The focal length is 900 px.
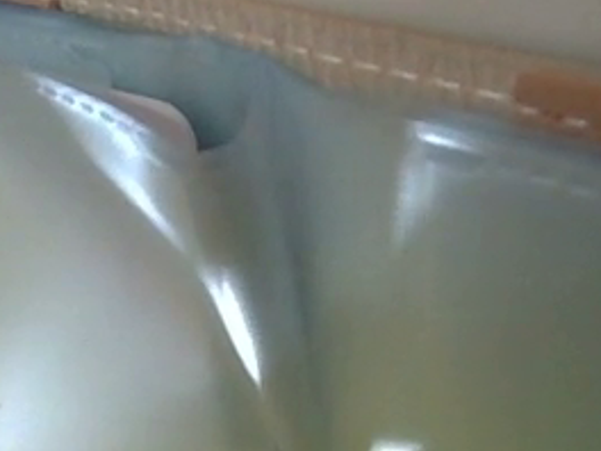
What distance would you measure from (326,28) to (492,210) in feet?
0.056

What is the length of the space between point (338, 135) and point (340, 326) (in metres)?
0.016

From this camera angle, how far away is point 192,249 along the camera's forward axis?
2.95 inches

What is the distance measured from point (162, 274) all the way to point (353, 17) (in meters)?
0.028

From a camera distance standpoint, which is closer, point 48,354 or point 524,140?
point 524,140

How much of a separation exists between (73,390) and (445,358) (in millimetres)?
40

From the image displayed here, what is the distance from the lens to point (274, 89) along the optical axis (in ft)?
0.220

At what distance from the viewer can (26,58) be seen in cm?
8.3

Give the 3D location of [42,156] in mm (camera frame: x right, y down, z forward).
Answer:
(-23, -6, 77)

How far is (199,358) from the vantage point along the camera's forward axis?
79mm

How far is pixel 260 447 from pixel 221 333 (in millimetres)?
12

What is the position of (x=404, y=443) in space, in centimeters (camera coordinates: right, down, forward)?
(0.8, 1.7, 7.3)

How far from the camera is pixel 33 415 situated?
92mm

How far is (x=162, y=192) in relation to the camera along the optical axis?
0.241 feet

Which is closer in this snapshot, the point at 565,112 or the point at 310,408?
the point at 565,112

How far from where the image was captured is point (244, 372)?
0.078 m

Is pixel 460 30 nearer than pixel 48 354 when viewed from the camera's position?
Yes

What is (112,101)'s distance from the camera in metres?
0.072

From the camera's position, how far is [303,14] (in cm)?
6.4

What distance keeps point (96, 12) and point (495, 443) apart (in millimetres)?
49

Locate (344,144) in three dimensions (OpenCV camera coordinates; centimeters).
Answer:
(0.3, -0.6, 6.4)
